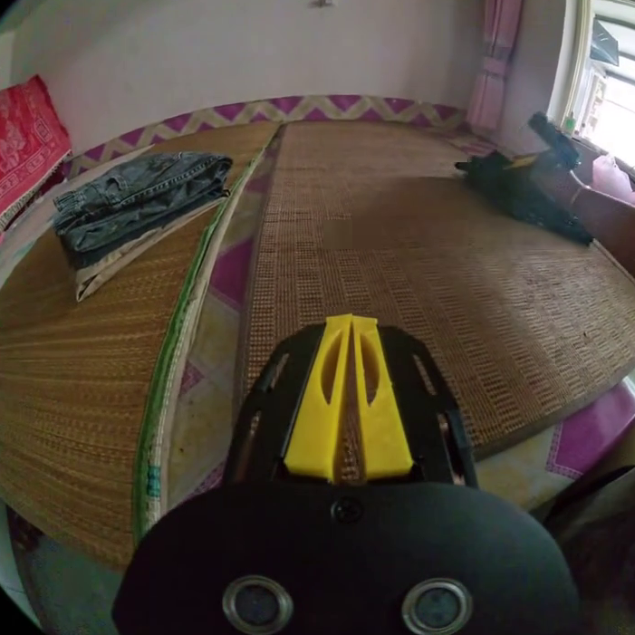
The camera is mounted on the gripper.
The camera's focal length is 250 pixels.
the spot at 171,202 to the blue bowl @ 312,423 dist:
not in the image
pixel of the woven mat:
425,262
further back: the spot at 545,295 or the spot at 558,246:
the spot at 558,246
closer to camera (the spot at 569,277 vs the spot at 470,129):
the spot at 569,277
